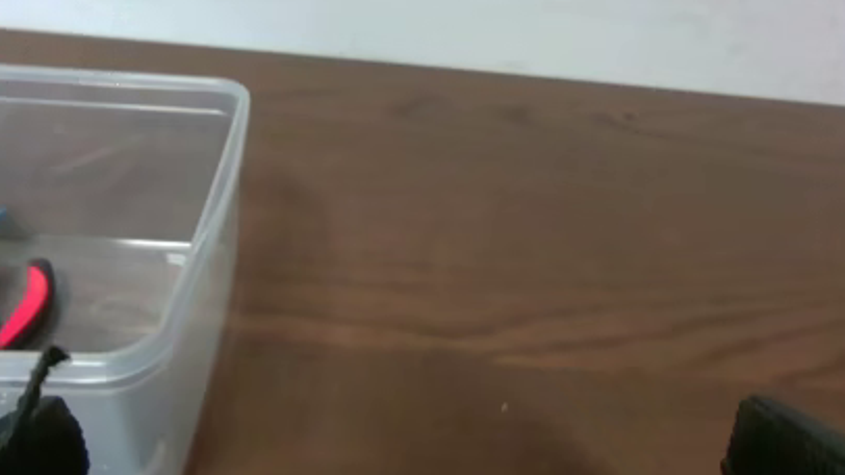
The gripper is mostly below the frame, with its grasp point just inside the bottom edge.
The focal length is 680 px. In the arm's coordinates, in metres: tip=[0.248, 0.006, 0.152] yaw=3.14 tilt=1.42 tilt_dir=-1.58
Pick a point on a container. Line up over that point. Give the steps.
Container: pixel (103, 153)
Going straight down, the gripper lands: below the picture
Gap right in the picture: about -0.148 m
Gap up in the picture: about 0.243 m
Picture right, in the arm's axes = (cos(yaw), sin(yaw)) = (cos(3.14), sin(3.14)) = (-1.000, 0.002)
Picture up, in the arm's axes = (-sin(yaw), cos(yaw)) = (-0.002, -1.000)
Move = gap right * picture right + gap up * picture up = -0.148 * (-1.000, 0.002) + 0.243 * (-0.002, -1.000) = (0.148, -0.243) m
Target = tip + move = (0.248, 0.006) + (0.148, -0.243) = (0.396, -0.237) m
Length of the move = sqrt(0.148^2 + (-0.243)^2) = 0.285 m
Lined up before the move (within 0.02 m)? 0.285 >= 0.02, so no
